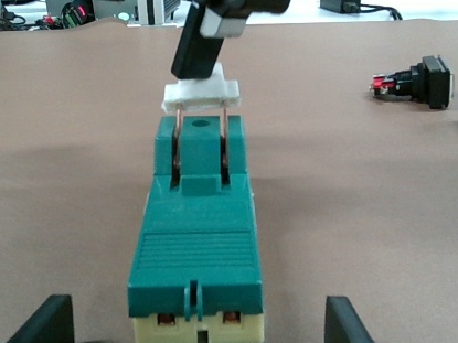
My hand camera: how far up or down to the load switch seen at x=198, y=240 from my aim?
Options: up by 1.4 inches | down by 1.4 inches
up by 1.4 inches

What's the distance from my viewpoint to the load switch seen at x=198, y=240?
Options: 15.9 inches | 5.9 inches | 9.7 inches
5.9 inches

